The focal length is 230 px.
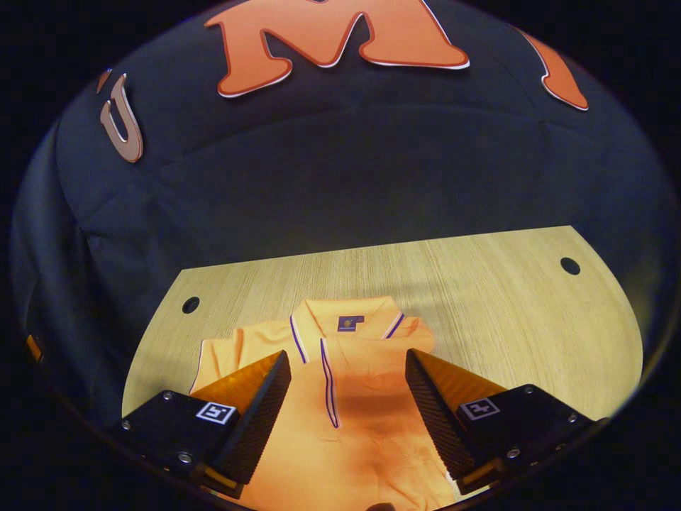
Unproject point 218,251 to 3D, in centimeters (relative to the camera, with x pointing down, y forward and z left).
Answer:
(-1.2, 49.3, 29.3)

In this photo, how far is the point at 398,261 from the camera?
1.392ft

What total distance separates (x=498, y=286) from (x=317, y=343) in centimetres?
31.4

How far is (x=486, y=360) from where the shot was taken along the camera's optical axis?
0.729ft

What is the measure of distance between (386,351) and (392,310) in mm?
78

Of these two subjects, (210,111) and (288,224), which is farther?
(288,224)

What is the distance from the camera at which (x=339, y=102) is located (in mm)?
250

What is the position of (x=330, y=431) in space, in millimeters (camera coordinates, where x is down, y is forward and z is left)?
(224, 183, 12)

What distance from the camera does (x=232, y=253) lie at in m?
0.499

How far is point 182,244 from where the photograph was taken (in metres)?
0.461

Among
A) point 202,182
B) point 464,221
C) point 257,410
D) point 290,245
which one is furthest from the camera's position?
point 290,245

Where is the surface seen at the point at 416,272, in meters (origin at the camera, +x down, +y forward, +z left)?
(0.035, 0.390, -0.137)

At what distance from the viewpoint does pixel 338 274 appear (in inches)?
16.81

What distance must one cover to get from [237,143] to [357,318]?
0.370 m

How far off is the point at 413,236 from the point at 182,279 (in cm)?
60.4

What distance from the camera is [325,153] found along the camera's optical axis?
0.318m

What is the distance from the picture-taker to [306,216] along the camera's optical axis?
419 millimetres

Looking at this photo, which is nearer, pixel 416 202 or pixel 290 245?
pixel 416 202

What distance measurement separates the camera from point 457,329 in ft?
0.907

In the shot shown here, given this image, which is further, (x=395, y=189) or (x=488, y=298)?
(x=395, y=189)

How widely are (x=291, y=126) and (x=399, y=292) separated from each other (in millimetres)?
341

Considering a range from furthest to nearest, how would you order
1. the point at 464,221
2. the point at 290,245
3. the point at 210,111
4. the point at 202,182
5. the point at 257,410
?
the point at 290,245 → the point at 464,221 → the point at 202,182 → the point at 210,111 → the point at 257,410

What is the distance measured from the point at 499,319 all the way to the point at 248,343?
398mm
